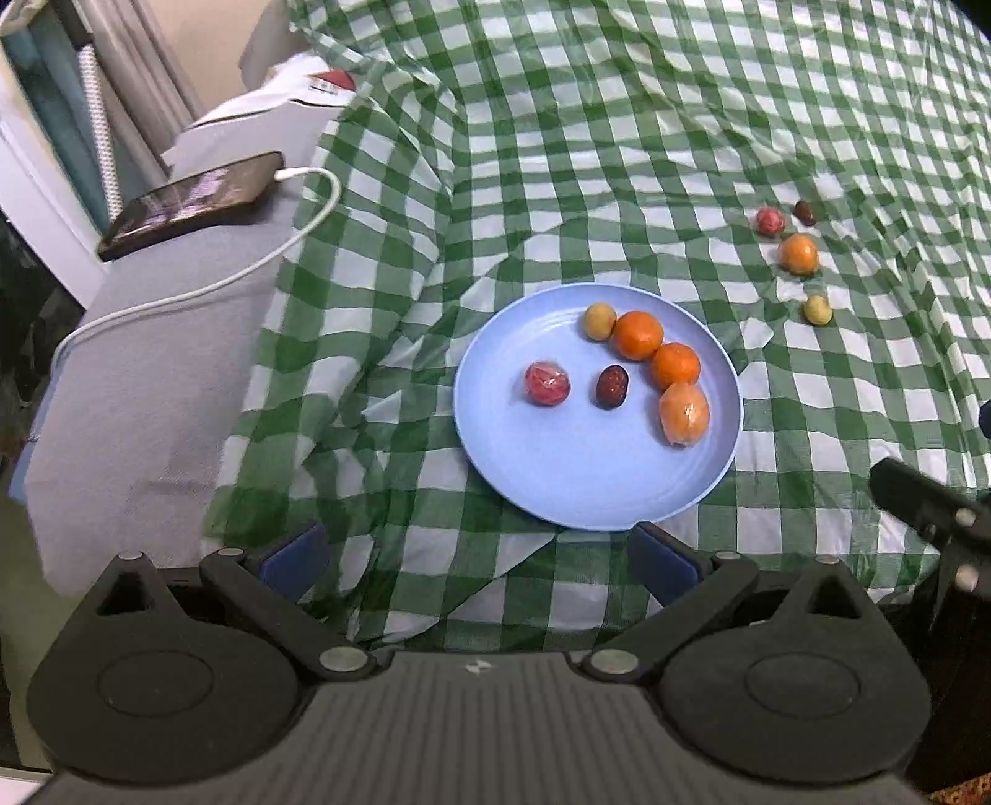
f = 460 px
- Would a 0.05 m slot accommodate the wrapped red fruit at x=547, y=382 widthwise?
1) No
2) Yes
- 2)
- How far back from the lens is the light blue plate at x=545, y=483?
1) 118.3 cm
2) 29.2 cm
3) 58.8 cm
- 2)
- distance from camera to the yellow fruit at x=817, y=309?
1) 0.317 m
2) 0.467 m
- 1)
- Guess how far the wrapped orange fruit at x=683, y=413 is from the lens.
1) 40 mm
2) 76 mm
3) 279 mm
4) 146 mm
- 3)
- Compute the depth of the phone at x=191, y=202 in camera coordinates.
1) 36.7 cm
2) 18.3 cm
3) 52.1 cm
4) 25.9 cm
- 4)
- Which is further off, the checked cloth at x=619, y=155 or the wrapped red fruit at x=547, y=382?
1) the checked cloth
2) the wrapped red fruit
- 1)
